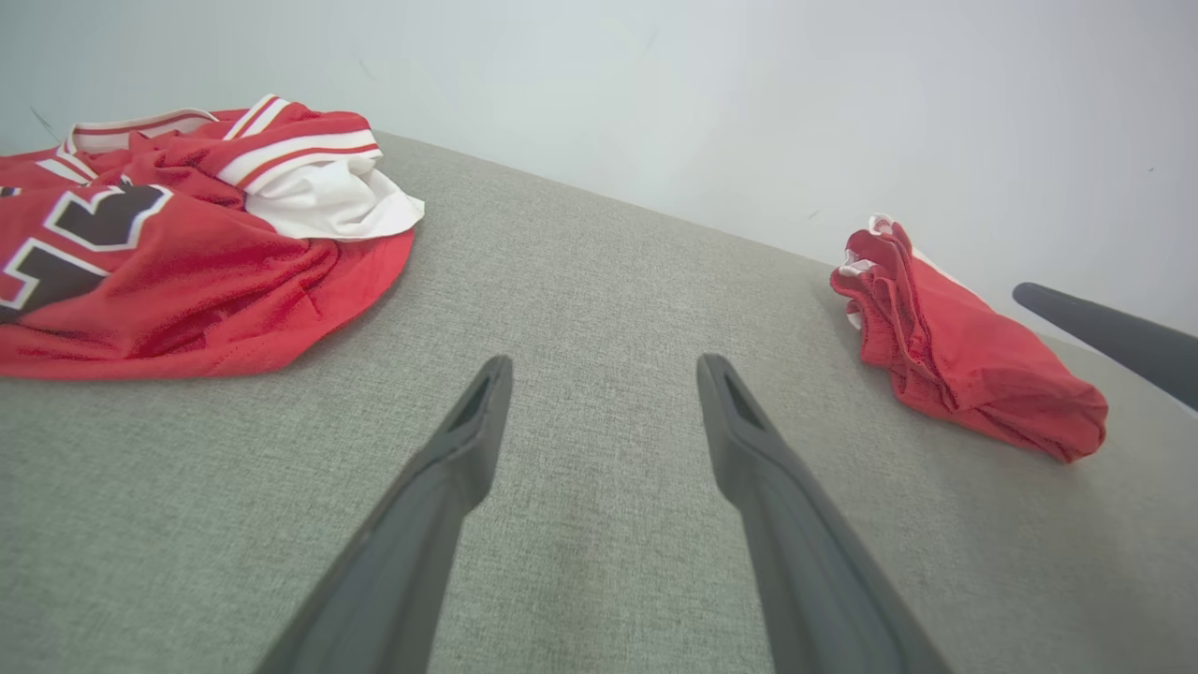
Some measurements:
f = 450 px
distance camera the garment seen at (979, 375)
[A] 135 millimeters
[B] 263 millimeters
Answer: B
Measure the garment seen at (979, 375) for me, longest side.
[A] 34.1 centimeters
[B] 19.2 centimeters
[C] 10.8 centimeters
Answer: B
